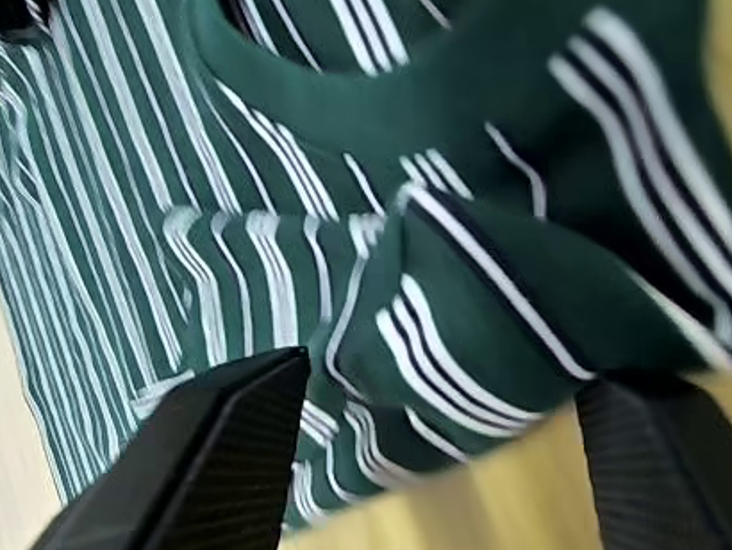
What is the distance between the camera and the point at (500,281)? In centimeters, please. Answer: 8.1 cm
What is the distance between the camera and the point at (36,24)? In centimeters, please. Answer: 27.4 cm
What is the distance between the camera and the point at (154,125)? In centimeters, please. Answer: 21.2 cm
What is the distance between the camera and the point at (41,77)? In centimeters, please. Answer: 28.3 cm
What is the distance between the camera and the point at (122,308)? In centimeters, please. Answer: 24.5 cm
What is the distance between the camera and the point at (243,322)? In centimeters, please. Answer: 16.5 cm
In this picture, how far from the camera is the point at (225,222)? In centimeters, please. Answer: 16.9 cm
